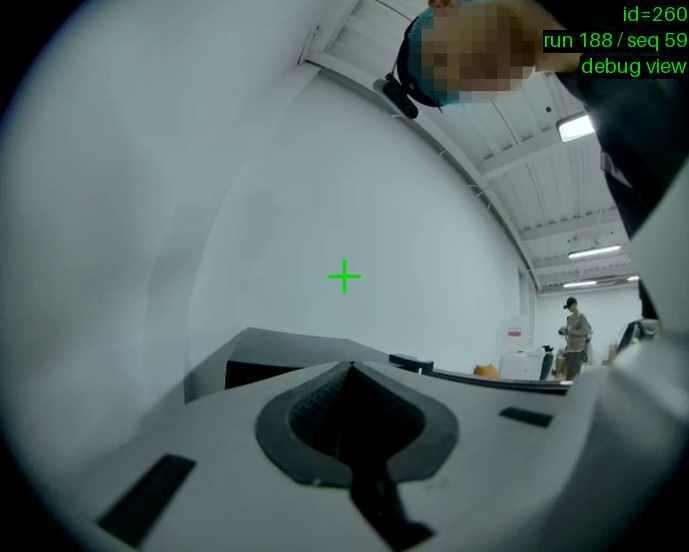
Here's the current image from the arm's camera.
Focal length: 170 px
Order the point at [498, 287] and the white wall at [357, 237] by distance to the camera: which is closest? That would be the white wall at [357, 237].
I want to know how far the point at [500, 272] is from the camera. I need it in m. I'd estimate 1.566 m.
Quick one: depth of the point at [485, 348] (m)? I'd say 1.222 m.
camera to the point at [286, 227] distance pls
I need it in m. Looks like 0.559 m.
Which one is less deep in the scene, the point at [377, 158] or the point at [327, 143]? That's the point at [327, 143].
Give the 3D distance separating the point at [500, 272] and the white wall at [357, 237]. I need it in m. About 2.016 m apart.
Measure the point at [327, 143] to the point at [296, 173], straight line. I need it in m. About 0.264 m, straight-line.
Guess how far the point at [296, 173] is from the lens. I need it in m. Maybe 0.594 m.
